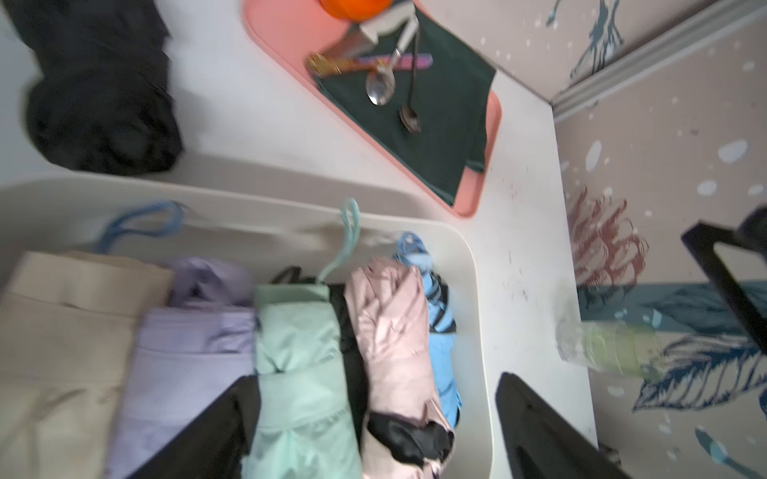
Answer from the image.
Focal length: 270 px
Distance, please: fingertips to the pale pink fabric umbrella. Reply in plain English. The straight-line distance between the gripper tips and the pale pink fabric umbrella is 10.1 cm.
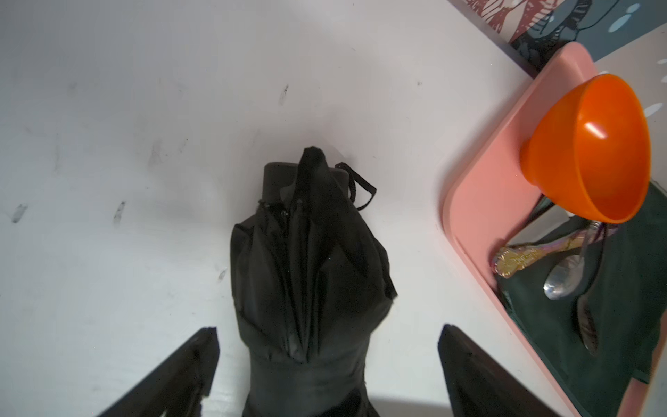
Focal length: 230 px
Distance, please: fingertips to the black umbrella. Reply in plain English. The straight-line distance between the gripper tips and the black umbrella is 1.8 cm.
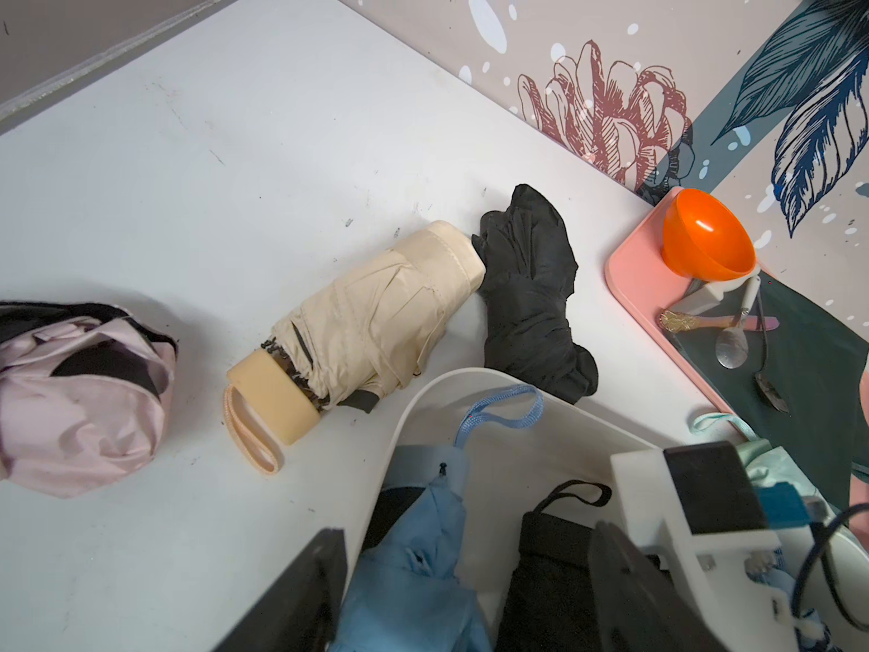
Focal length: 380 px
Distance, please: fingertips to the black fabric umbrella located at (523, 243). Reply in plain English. The straight-line distance between the gripper tips and the black fabric umbrella located at (523, 243) is 23.7 cm.
